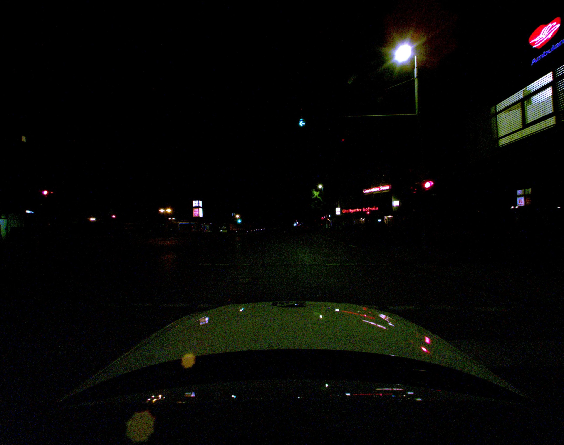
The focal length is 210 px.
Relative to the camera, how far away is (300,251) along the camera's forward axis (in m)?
11.6

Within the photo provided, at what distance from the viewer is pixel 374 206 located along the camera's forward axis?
1369 inches

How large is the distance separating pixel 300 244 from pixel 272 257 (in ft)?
22.0

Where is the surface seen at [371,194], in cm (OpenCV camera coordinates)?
(1427, -444, 3539)

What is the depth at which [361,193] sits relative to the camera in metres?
36.9

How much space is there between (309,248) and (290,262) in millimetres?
4950

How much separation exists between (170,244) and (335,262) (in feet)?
56.0

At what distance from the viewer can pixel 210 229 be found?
53176mm

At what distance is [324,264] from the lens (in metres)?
7.95

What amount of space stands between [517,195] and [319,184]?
27.5 meters

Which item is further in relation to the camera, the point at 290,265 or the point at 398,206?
the point at 398,206

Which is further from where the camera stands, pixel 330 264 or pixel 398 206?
pixel 398 206

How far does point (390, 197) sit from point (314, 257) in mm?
28272

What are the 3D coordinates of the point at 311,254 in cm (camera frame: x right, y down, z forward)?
(125, 164, 1053)

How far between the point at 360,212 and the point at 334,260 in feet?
98.9

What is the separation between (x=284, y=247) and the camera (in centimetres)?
1431

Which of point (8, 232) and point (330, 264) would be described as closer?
point (330, 264)

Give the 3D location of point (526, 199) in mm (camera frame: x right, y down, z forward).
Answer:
(14786, -1339, 12960)

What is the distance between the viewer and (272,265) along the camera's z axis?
783 cm

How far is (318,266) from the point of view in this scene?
7506 mm

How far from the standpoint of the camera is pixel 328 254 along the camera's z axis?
10.4m
